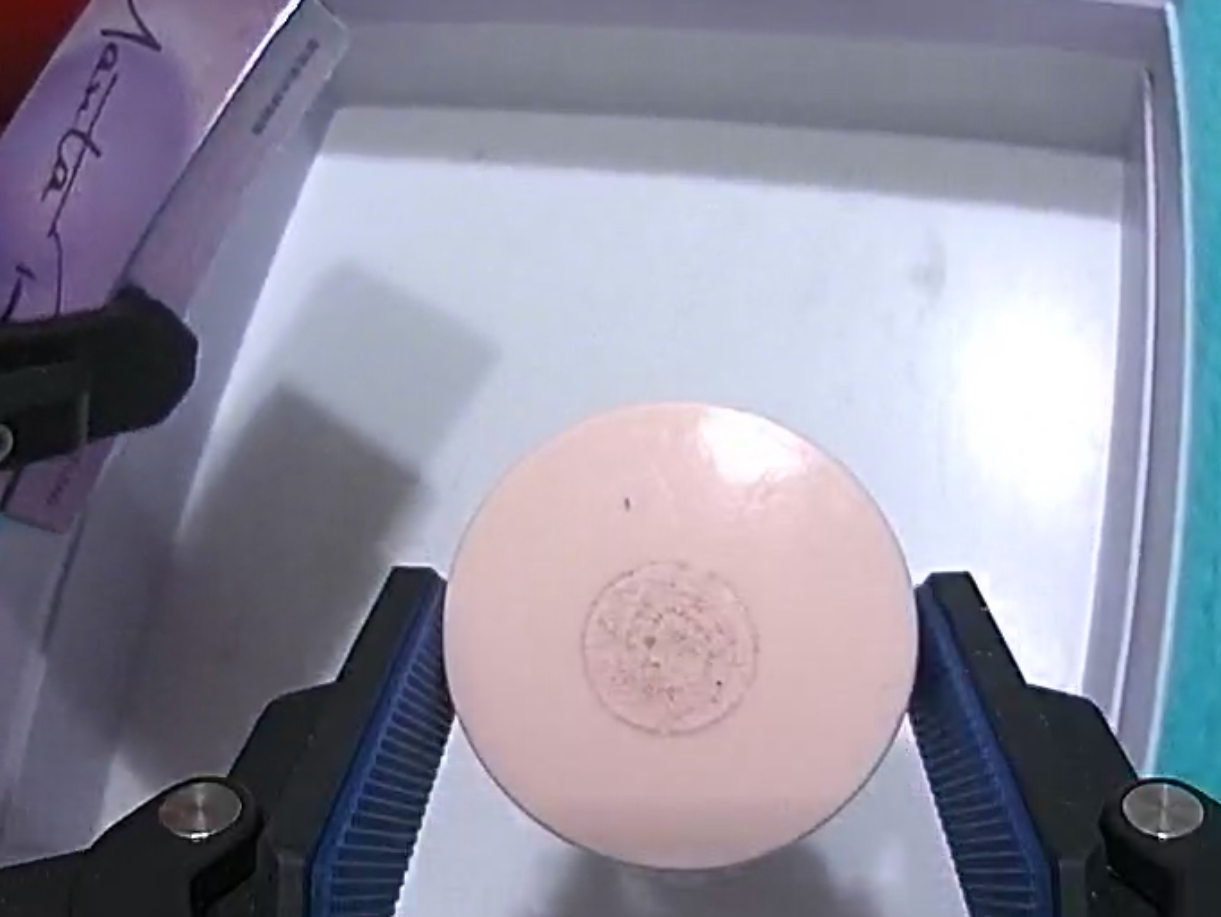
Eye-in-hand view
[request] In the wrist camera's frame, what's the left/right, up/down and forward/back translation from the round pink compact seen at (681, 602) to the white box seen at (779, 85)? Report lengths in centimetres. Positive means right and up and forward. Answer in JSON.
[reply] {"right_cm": 2.2, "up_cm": 7.9, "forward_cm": 14.8}
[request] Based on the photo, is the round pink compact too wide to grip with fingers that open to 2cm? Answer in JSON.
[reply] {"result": true}
